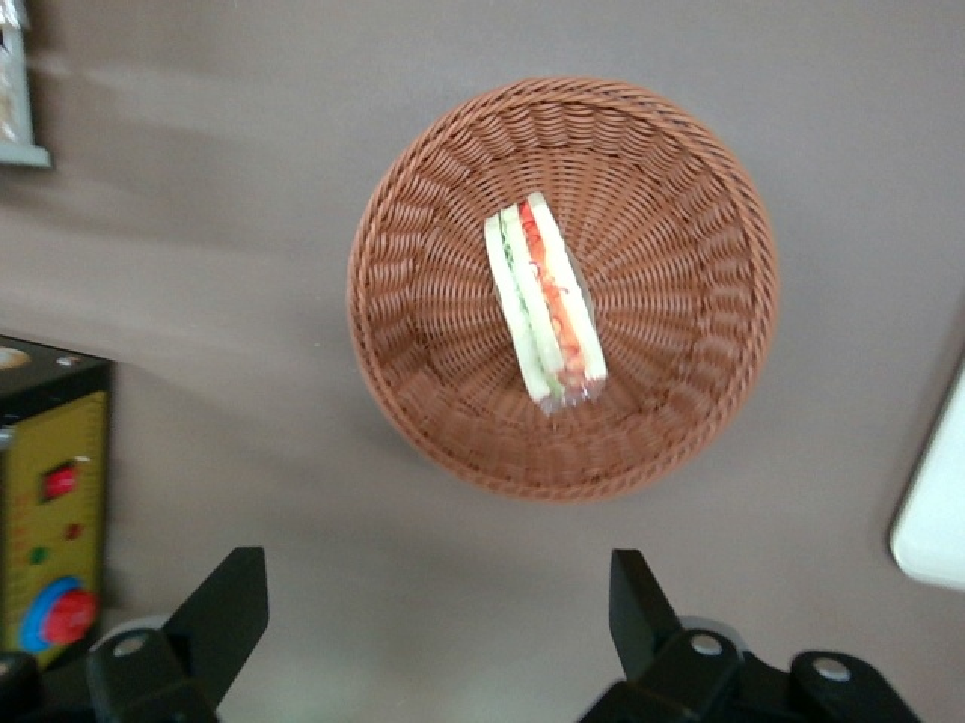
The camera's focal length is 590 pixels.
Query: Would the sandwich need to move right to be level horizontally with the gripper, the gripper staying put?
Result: No.
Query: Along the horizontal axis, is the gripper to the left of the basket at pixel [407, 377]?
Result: No.
